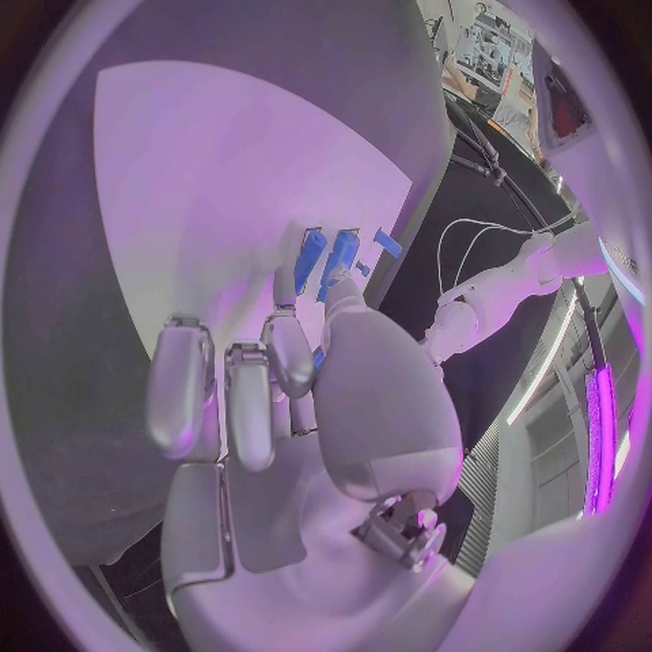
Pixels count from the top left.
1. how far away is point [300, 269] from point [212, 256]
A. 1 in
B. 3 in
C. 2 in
B. 3 in
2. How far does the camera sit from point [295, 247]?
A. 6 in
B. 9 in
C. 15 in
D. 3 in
A. 6 in
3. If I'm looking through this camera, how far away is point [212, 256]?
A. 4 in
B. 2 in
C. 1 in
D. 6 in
A. 4 in
